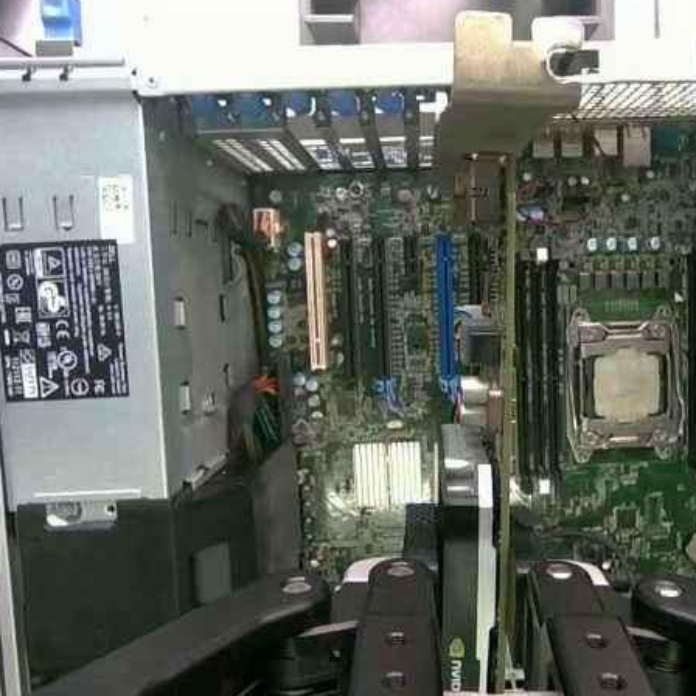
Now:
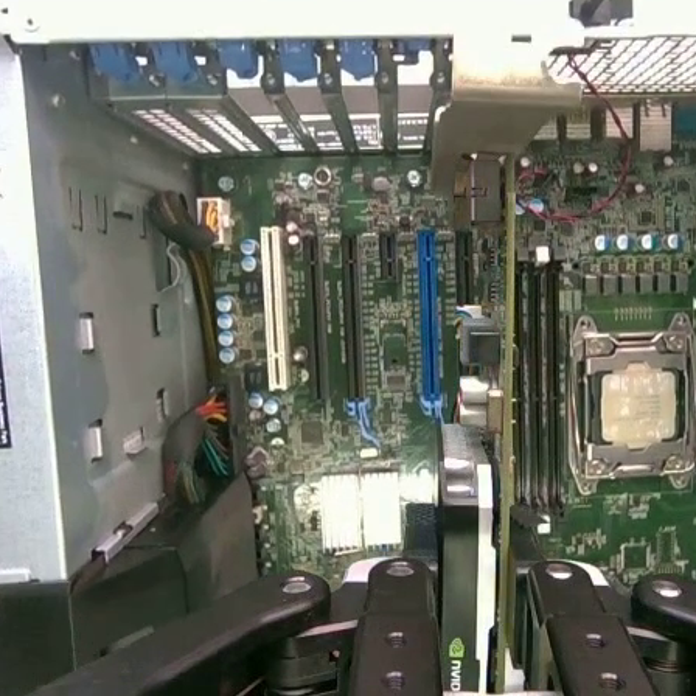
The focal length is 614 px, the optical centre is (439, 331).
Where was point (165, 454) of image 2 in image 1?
[230, 417]
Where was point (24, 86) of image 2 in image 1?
[143, 126]
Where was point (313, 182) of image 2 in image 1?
[348, 195]
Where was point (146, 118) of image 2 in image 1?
[221, 146]
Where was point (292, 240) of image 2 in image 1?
[331, 243]
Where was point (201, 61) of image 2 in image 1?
[267, 102]
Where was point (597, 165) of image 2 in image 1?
[589, 178]
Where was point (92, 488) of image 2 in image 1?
[183, 433]
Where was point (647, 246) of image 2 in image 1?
[633, 247]
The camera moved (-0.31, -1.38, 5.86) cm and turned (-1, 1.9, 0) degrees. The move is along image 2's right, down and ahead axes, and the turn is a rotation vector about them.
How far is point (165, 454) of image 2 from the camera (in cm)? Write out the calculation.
Same point in image 1: (230, 417)
Lens distortion: small
Corrected for the turn = (230, 417) rotated by (1, -1.9, 0) degrees = (208, 407)
Disparity in y = 407 - 454 = -47 px
Pixels from centre = 407 - 331 = 76 px
Depth = (focal length × move down - pixels from centre × move ahead) / disparity = (614 × (-1.38) - 76 × 5.86) / (-47) = (-847.32 - 445.36) / (-47) = -1292.68 / (-47) = 27.5 cm
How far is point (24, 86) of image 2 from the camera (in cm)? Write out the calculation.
Same point in image 1: (143, 126)
Lens distortion: too large to triangulate
Depth by eye ≈ 18.0 cm
